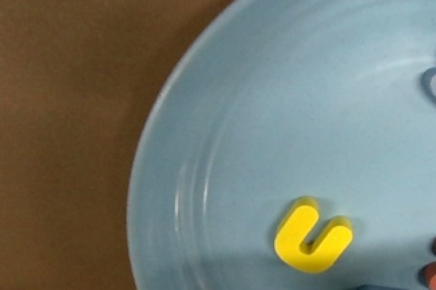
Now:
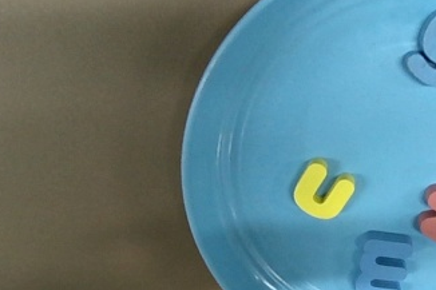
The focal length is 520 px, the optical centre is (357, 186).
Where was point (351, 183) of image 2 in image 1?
[348, 230]
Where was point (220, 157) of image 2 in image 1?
[179, 194]
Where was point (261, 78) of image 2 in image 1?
[239, 93]
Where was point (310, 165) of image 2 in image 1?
[298, 206]
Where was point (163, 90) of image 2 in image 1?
[104, 103]
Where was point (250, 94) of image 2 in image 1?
[224, 114]
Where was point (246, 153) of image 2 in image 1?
[214, 189]
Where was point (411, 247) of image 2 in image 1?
out of view
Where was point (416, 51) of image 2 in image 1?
out of view
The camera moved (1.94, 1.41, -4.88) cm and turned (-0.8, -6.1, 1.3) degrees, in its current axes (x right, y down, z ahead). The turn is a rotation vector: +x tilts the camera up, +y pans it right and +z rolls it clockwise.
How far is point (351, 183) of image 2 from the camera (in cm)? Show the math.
In image 1: (348, 230)
Lens distortion: small
With the camera's turn undone = (348, 230) rotated by (0.8, 6.1, -1.3) degrees = (404, 222)
Disparity in x = 404 - 351 = 53 px
Pixels from centre = 404 - 357 = 47 px
Depth = (focal length * move right - pixels from centre * move ahead) / disparity = (520 * 1.94 - 47 * (-4.88)) / 53 = (1008.8 - (-229.36)) / 53 = 1238.16 / 53 = 23.4 cm
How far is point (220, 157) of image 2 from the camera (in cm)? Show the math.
In image 1: (179, 194)
Lens distortion: small
With the camera's turn undone = (179, 194) rotated by (0.8, 6.1, -1.3) degrees = (239, 190)
Disparity in y = 190 - 157 = 33 px
Pixels from centre = 190 - 186 = 4 px
Depth = (focal length * move down - pixels from centre * move ahead) / disparity = (520 * 1.41 - 4 * (-4.88)) / 33 = (733.2 - (-19.52)) / 33 = 752.72 / 33 = 22.8 cm
